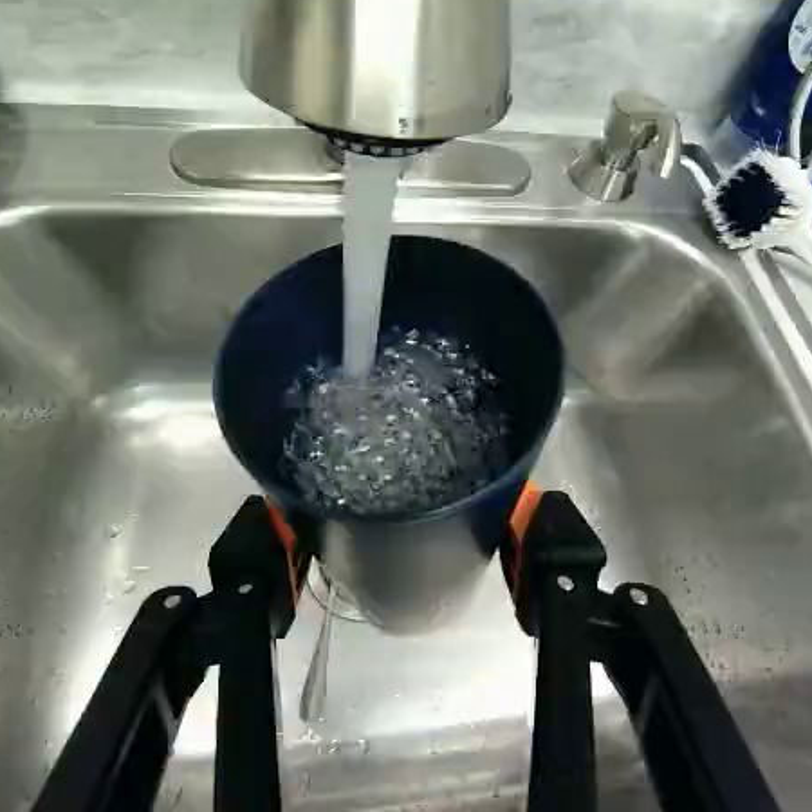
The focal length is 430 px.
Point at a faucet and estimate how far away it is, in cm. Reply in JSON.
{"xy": [378, 44], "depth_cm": 6.9}
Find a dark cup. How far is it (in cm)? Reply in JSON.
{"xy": [433, 275], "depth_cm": 13.3}
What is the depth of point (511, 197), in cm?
32.6
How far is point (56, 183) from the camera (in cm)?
28.1
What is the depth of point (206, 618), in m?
0.117
